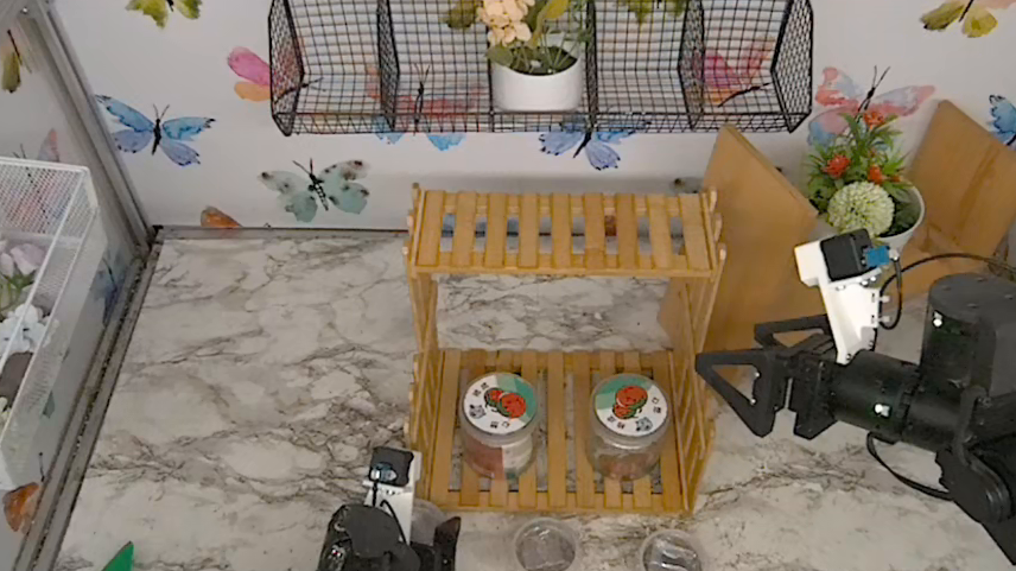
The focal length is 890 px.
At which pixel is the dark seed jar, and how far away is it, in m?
(671, 563), 0.873 m
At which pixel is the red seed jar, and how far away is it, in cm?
(547, 556), 87.3 cm
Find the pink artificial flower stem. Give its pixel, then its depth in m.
(2, 267), 0.754 m
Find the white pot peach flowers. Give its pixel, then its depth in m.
(537, 50), 0.913 m
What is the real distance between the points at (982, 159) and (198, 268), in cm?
98.8
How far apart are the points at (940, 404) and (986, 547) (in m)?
0.44
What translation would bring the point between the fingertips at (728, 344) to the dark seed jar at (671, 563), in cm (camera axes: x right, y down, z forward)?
-2.4, 21.7, 13.9
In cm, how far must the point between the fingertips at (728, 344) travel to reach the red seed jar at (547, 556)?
29.1
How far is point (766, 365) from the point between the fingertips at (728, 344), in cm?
9.6
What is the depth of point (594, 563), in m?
0.94
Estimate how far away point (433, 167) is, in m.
1.18
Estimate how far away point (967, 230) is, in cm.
109.7
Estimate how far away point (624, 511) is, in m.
0.96
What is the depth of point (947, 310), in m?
0.56
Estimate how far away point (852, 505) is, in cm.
97.6
